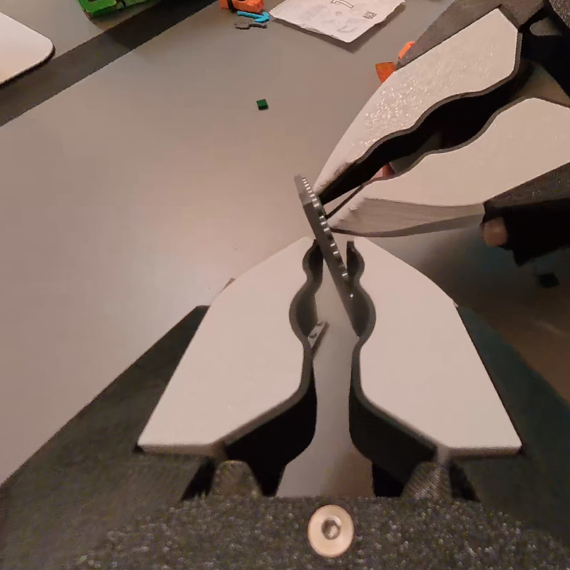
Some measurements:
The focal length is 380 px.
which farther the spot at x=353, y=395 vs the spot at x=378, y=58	The spot at x=378, y=58.
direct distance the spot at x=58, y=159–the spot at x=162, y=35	16.9 centimetres.
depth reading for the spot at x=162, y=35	37.4 centimetres.
